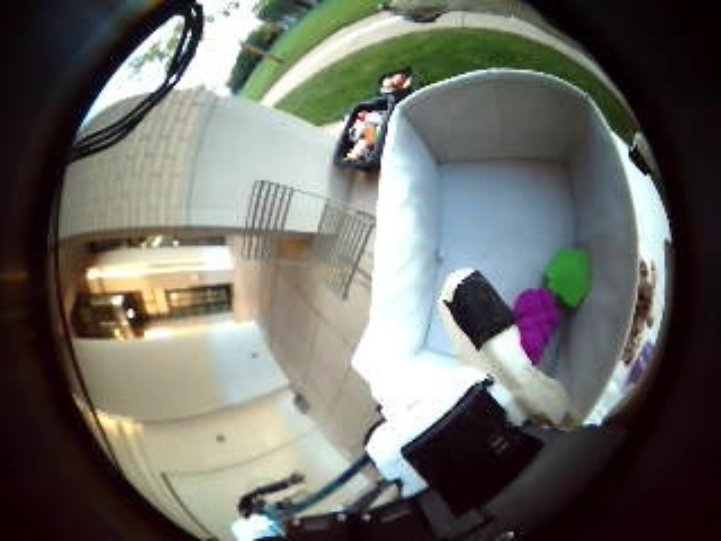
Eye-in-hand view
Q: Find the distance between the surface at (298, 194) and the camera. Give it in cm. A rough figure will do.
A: 111 cm
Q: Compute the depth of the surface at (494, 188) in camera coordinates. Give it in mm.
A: 194 mm
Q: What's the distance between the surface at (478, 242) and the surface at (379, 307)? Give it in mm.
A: 180 mm
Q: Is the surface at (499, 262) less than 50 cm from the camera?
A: yep
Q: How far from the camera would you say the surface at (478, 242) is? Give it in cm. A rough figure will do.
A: 22 cm
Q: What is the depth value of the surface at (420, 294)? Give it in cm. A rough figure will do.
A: 22 cm
